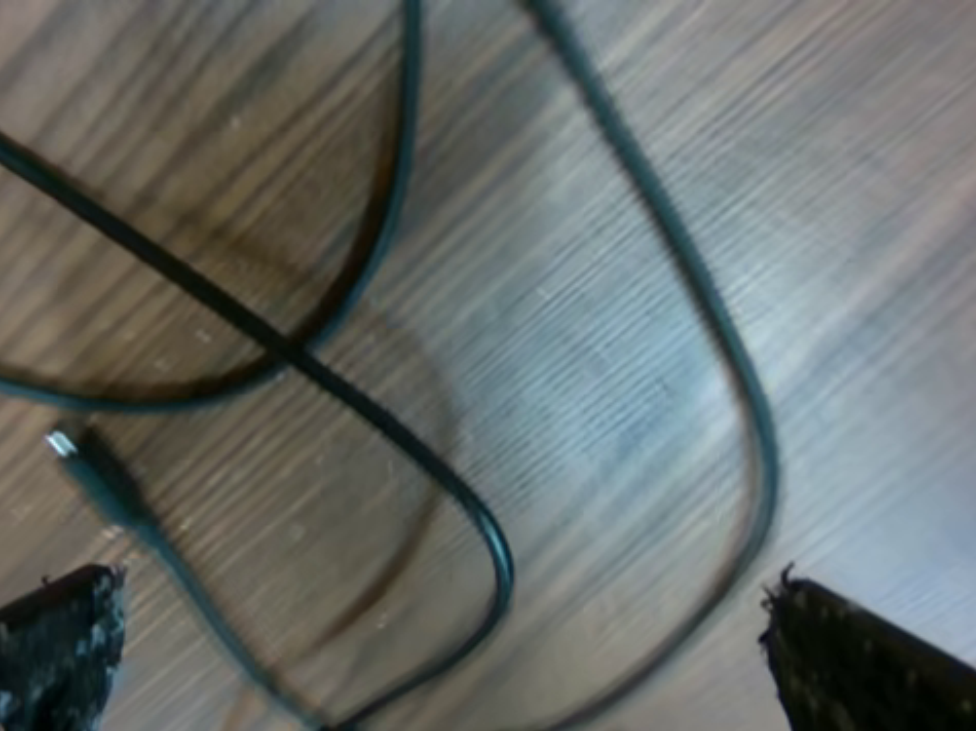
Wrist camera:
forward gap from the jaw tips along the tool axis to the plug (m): 0.068
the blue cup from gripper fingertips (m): blue cup not visible
